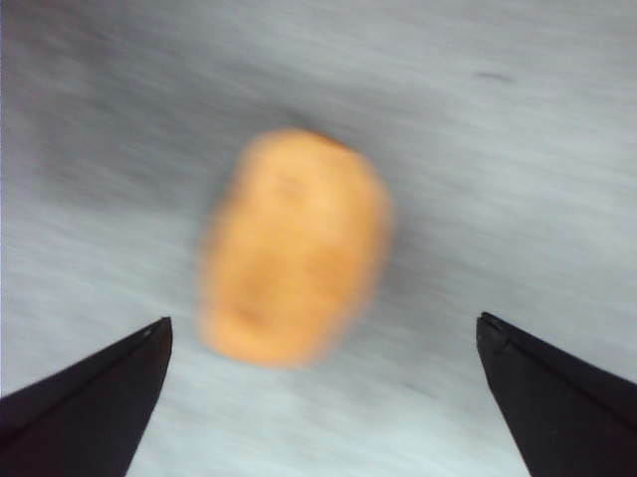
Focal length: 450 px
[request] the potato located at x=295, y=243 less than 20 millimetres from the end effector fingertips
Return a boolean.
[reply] false
